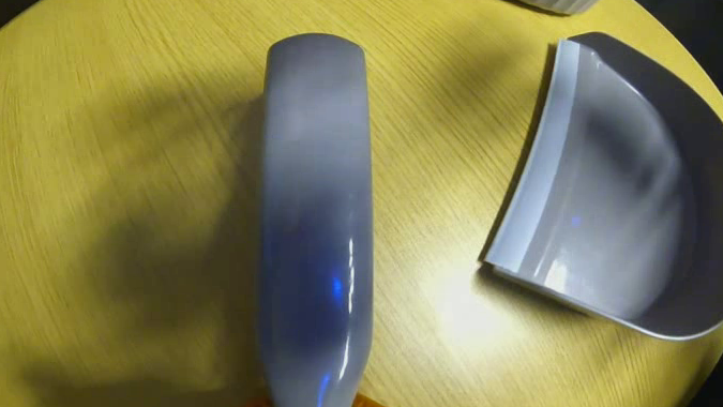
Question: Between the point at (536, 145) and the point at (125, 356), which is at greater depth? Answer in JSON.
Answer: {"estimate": "point at (536, 145)"}

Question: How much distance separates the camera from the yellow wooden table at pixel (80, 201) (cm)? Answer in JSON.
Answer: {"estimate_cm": 10.7}

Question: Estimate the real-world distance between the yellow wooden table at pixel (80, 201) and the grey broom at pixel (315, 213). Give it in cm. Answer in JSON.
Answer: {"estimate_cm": 10.3}

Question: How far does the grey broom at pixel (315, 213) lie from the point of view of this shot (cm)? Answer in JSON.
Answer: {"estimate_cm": 9.4}

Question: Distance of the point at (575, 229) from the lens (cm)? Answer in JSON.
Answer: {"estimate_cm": 14.9}

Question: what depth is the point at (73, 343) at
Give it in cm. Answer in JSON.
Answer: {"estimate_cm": 9.0}

